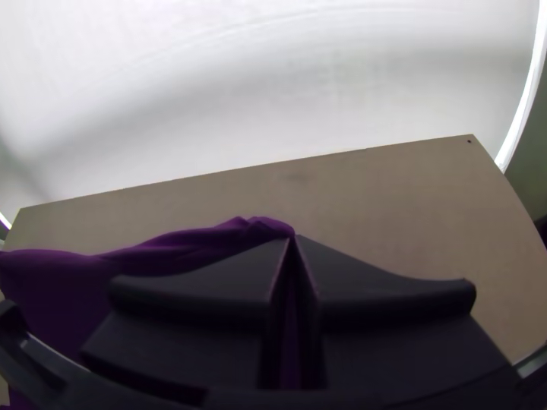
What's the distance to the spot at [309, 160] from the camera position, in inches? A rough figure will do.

Approx. 15 in.

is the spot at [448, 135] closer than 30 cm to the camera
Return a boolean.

False

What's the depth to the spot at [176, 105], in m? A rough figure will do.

Approx. 0.41 m.

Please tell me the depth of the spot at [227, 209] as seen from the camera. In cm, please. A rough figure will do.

Approx. 36 cm.

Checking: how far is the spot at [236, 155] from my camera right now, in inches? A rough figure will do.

Approx. 20 in.

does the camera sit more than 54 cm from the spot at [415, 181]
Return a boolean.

False

